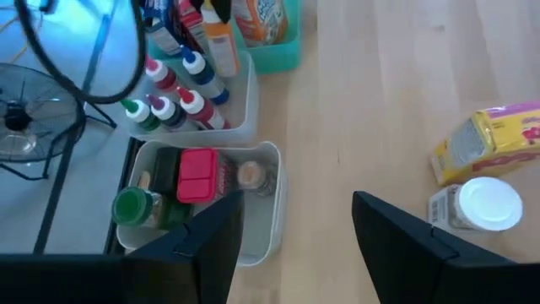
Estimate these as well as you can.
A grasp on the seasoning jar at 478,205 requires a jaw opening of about 43 millimeters.
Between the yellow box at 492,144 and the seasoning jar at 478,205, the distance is 52 millimeters.
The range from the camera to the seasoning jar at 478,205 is 225 millimeters.
